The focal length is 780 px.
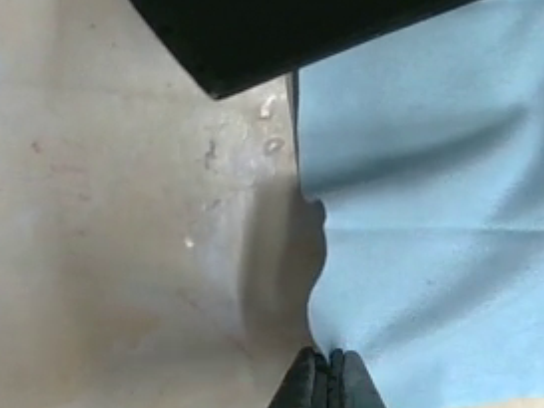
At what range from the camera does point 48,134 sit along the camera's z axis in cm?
12.9

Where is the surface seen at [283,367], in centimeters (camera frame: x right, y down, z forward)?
(0.2, 3.2, 15.3)

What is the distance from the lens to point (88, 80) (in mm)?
130

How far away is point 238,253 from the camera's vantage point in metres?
0.145

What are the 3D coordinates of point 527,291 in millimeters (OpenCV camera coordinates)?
(57, 20, 171)

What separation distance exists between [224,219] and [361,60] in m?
0.039

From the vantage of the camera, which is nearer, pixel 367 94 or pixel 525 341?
pixel 367 94

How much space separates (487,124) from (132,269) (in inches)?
3.05

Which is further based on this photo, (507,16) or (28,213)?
(507,16)

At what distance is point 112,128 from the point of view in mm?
133

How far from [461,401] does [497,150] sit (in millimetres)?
57

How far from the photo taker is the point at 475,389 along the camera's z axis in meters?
0.172

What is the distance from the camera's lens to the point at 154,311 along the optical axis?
140mm

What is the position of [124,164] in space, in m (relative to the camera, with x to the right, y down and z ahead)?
(-0.025, -0.006, 0.134)

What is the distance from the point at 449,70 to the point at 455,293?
0.150 ft

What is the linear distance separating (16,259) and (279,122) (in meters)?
0.051

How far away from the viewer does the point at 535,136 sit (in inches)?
6.48

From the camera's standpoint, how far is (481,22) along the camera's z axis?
0.156 m

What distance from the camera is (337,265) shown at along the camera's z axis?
15.1 centimetres

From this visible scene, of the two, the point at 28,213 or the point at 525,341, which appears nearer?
the point at 28,213

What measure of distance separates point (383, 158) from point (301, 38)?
0.053m
